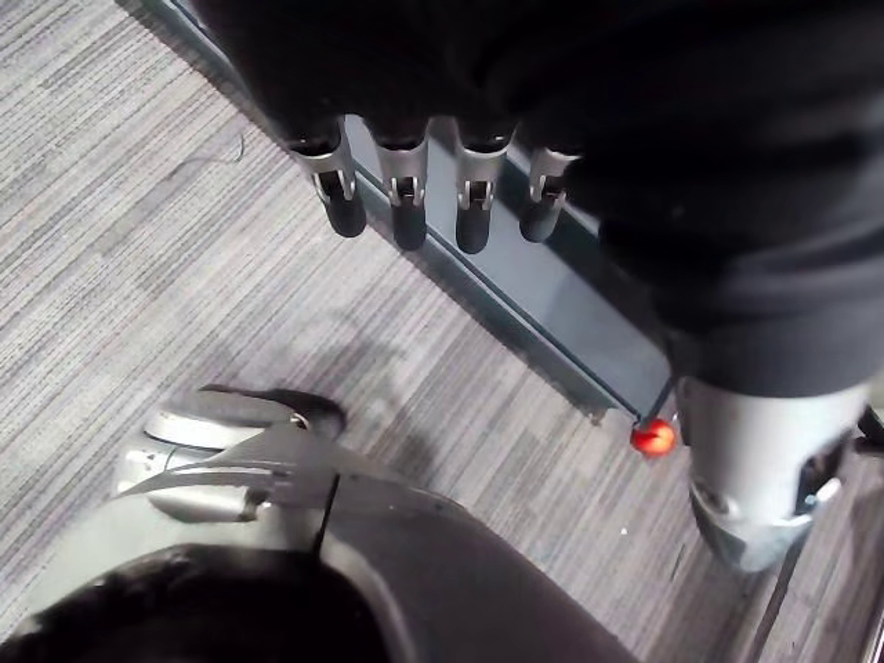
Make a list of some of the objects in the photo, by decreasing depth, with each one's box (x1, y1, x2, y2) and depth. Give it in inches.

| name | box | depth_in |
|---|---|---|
| red ball | [631, 419, 677, 457] | 25.1 |
| gray metal platform | [144, 0, 670, 419] | 20.7 |

